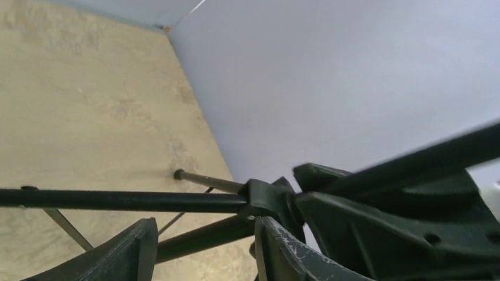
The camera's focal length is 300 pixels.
tool tip to the tripod leg at <229, 229> ... 7.8 cm
